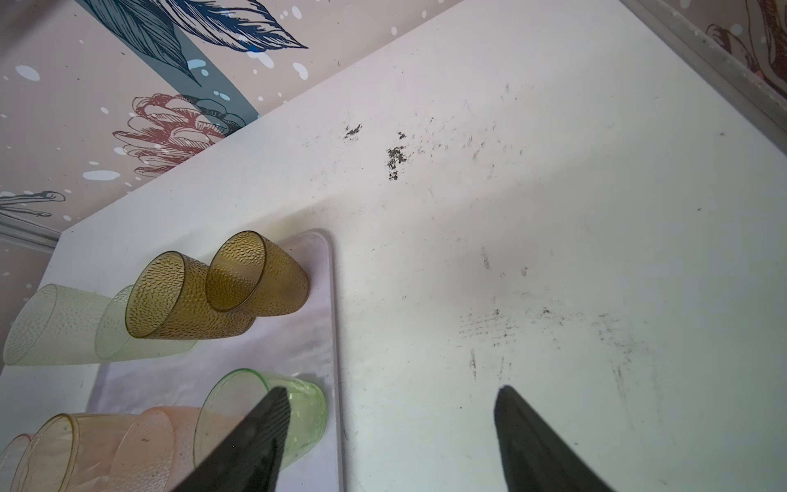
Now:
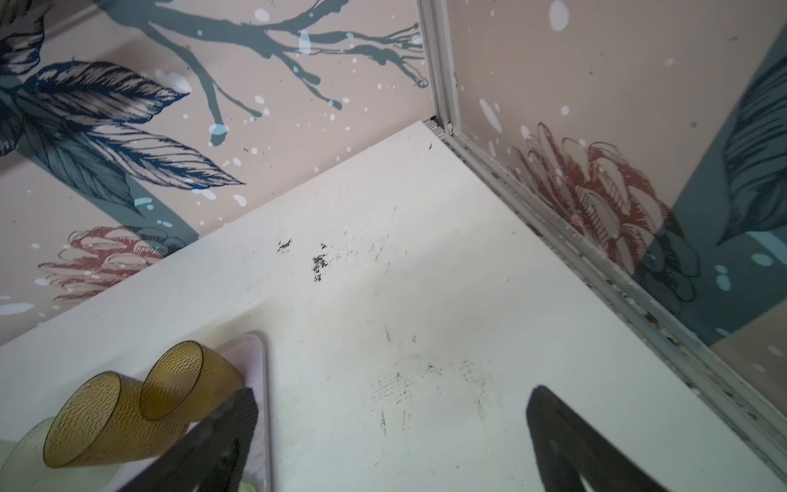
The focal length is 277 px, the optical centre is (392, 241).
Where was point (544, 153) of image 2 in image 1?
out of view
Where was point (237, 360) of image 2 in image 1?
[302, 258]
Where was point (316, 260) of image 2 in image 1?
[392, 152]
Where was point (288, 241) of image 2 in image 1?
[357, 127]
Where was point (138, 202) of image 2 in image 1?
[191, 65]
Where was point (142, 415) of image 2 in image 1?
[209, 302]
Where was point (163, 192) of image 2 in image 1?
[216, 54]
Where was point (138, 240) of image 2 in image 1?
[198, 114]
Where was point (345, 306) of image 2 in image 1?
[428, 215]
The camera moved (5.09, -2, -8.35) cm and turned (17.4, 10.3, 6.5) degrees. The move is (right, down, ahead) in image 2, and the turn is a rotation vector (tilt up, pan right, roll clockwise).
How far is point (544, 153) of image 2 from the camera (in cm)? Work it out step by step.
Match in image 1: out of view, so can't triangulate
Depth ≈ 36.8 cm
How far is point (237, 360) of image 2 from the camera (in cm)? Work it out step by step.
Match in image 1: (302, 258)
Lens distortion: small
Without the rotation = (302, 258) rotated by (-17.4, -10.3, -6.5) degrees = (241, 368)
Parallax in y = 368 - 360 = 8 px, too small to triangulate
Depth ≈ 37.0 cm
